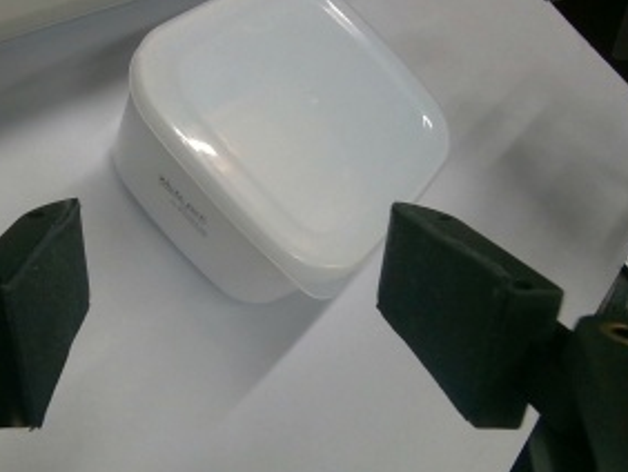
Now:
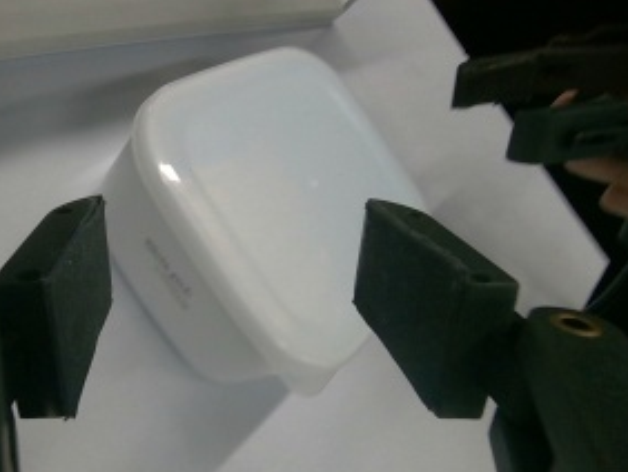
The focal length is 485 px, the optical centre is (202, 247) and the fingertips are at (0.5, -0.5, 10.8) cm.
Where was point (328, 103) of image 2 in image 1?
[325, 20]
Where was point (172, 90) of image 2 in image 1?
[163, 36]
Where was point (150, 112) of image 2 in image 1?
[143, 57]
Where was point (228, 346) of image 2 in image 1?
[249, 264]
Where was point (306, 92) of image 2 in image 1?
[300, 13]
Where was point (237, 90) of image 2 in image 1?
[228, 25]
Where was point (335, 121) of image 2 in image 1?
[334, 37]
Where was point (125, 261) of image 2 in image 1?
[141, 195]
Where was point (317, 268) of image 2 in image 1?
[330, 180]
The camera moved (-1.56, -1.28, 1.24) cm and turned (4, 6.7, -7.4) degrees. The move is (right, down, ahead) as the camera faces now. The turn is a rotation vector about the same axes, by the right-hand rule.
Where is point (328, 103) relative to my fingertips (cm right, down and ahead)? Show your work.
Same point in image 1: (325, 20)
Lens distortion: small
With the camera's turn undone = (325, 20) rotated by (-4, -6.7, 7.4) degrees = (288, 78)
Shift in x = 288 − 328 = -40 px
Pixels from centre = 288 − 202 = 86 px
Depth = (focal length × move right − pixels from centre × move ahead) ÷ shift = (485 × (-1.56) − 86 × 1.24) ÷ (-40) = (-756.6 − 106.64) ÷ (-40) = -863.24 ÷ (-40) = 21.6 cm
Right of the camera = (x − centre x) × depth ÷ focal length = (328 − 202) × 21.6 ÷ 485 = 5.6 cm
Down from the camera = (y − centre y) × depth ÷ focal length = (103 − 247) × 21.6 ÷ 485 = -6.4 cm
Offset = (right, down, depth) − fingertips = (5.6, -6.4, 21.6) − (0.5, -0.5, 10.8) = (5.1, -5.9, 10.8) cm
Between the fingers? no
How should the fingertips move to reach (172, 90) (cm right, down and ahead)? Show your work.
Same point in image 1: (163, 36)
Lens distortion: small
With the camera's turn undone = (163, 36) rotated by (-4, -6.7, 7.4) degrees = (132, 66)
Shift in x = 132 − 172 = -40 px
Pixels from centre = 132 − 202 = -70 px
Depth = (focal length × move right − pixels from centre × move ahead) ÷ shift = (485 × (-1.56) − (-70) × 1.24) ÷ (-40) = (-756.6 − (-86.8)) ÷ (-40) = -669.8 ÷ (-40) = 16.7 cm
Right of the camera = (x − centre x) × depth ÷ focal length = (172 − 202) × 16.7 ÷ 485 = -1.0 cm
Down from the camera = (y − centre y) × depth ÷ focal length = (90 − 247) × 16.7 ÷ 485 = -5.4 cm
Offset = (right, down, depth) − fingertips = (-1.0, -5.4, 16.7) − (0.5, -0.5, 10.8) = (-1.5, -4.9, 5.9) cm
Between the fingers? no
